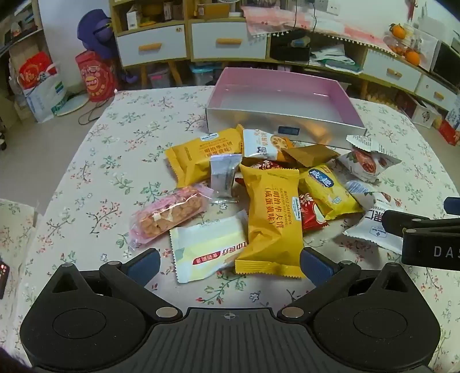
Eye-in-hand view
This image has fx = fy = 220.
A lid slides in horizontally and hides the pink pack @ column 170, row 215 only after hiding the big yellow pack @ column 273, row 217. From which side of the image does it enter: right or left?
Answer:
right
If this photo were flipped horizontally, which side of the big yellow pack @ column 273, row 217 would the pink pack @ column 170, row 215 appear on, right or left?
Answer:
right
